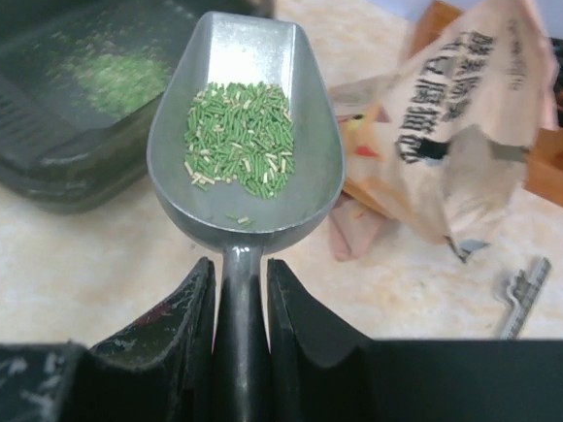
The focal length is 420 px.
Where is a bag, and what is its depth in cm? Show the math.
Pixel: (441, 119)
Opposite edges: (358, 201), (557, 70)
Size in pixels = √((557 − 358)² + (201 − 70)²) = 238 px
True size ≈ 19.2 cm
Depth = focal length × true size ÷ size in pixels = 420 × 19.2 ÷ 238 = 33.9 cm
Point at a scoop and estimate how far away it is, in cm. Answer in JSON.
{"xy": [244, 49], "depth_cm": 21.1}
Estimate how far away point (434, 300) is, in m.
0.450
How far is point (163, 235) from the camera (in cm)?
41.1
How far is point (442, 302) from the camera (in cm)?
45.1
